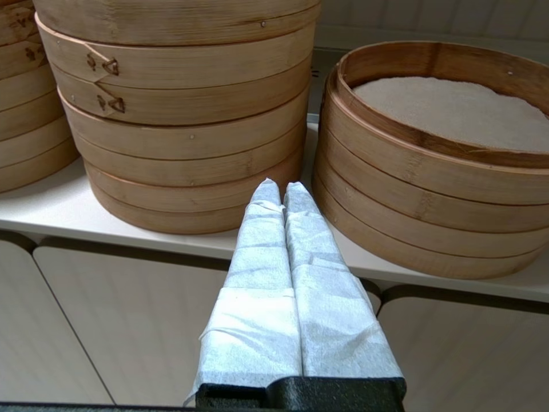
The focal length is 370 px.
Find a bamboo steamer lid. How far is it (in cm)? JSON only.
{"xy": [119, 22], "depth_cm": 28.1}
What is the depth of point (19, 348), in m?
0.693
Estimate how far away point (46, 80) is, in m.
0.425
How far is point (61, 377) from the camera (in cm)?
76.4
